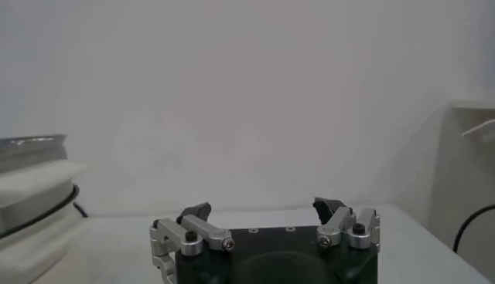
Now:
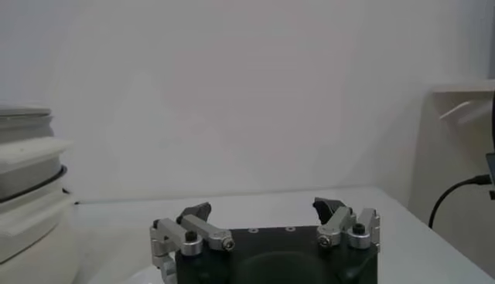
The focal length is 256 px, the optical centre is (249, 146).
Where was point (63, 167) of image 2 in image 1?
[75, 188]
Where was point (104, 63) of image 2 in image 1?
[116, 77]
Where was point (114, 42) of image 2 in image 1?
[127, 55]
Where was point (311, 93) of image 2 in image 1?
[326, 108]
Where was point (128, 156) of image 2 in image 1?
[138, 170]
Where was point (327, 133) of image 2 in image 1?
[342, 149]
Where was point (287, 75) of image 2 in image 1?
[301, 89]
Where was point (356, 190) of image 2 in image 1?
[372, 208]
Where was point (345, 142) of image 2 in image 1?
[361, 158]
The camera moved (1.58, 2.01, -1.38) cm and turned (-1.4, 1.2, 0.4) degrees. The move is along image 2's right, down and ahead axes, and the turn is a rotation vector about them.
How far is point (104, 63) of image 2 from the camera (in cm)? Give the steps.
Match in image 1: (116, 77)
Lens distortion: small
Corrected for the turn = (116, 77) rotated by (1.4, -1.2, -0.4) degrees = (108, 70)
Disparity in y = 70 - 63 = 7 px, too small to triangulate
Estimated depth ≈ 56.0 cm
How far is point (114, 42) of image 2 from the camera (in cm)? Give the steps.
Match in image 1: (127, 55)
Lens distortion: small
Corrected for the turn = (127, 55) rotated by (1.4, -1.2, -0.4) degrees = (119, 48)
Disparity in y = 48 - 42 = 6 px, too small to triangulate
Estimated depth ≈ 54.8 cm
